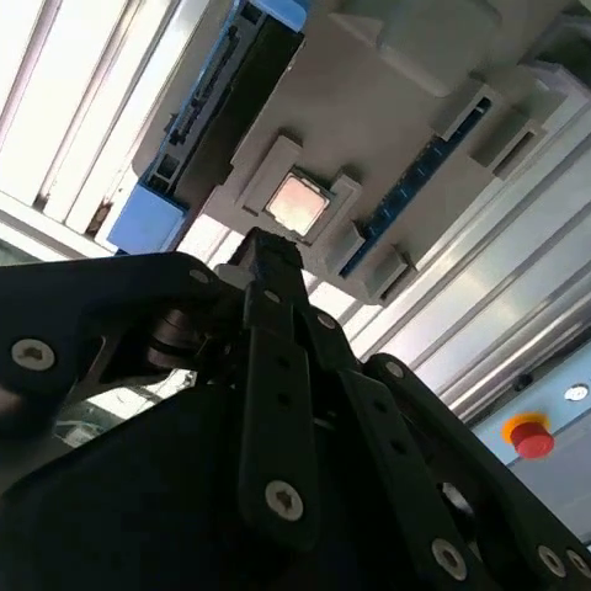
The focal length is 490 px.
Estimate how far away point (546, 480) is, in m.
0.435
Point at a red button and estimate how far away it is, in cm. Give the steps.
Pixel: (532, 442)
Endpoints: (517, 426), (545, 454)
Apparent size = sqrt((545 - 517)**2 + (454 - 426)**2) = 40 px
Actual size ~ 2.9 cm
Distance = focal length * actual size / apparent size = 490 * 2.9 / 40 = 35.5 cm
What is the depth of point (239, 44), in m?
0.150
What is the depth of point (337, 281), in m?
0.362
